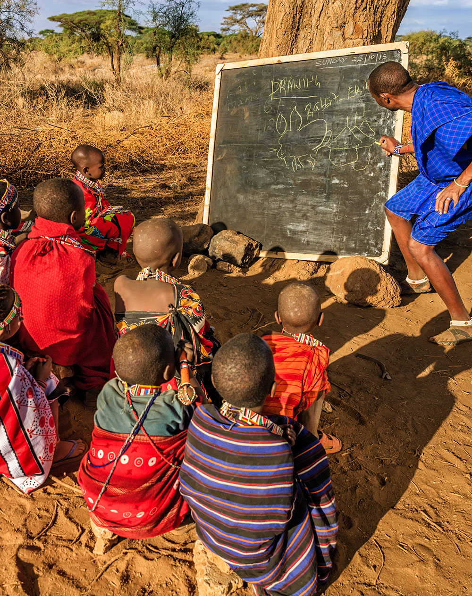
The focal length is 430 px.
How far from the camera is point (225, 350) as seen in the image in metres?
1.53

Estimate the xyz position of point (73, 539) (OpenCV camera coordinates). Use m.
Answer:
(-0.73, 1.08, 1.94)

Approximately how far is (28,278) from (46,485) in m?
1.12

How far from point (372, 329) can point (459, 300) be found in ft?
2.30

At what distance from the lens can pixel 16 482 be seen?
209 centimetres

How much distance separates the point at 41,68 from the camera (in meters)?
15.0

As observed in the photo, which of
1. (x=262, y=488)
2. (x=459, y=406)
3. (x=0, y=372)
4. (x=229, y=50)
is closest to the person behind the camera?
(x=262, y=488)

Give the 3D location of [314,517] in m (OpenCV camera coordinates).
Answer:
(0.30, 0.84, 1.65)

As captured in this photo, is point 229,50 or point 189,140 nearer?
point 189,140

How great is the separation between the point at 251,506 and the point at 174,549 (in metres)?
0.66

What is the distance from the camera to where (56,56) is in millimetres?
17062

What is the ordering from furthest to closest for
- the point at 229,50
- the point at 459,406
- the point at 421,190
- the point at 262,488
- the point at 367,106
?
1. the point at 229,50
2. the point at 367,106
3. the point at 421,190
4. the point at 459,406
5. the point at 262,488

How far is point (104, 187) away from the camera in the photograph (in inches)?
266

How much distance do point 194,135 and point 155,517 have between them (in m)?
8.10

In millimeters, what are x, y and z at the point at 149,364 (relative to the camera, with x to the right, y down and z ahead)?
(-328, 254, 1646)

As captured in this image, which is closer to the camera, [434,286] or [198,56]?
[434,286]

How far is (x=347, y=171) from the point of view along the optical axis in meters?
4.14

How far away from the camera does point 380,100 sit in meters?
3.19

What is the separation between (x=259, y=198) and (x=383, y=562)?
139 inches

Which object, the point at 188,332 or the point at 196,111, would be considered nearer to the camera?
the point at 188,332

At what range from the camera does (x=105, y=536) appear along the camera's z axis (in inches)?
73.2

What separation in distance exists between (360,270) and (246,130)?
1974 mm

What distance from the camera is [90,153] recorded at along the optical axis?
3949 mm
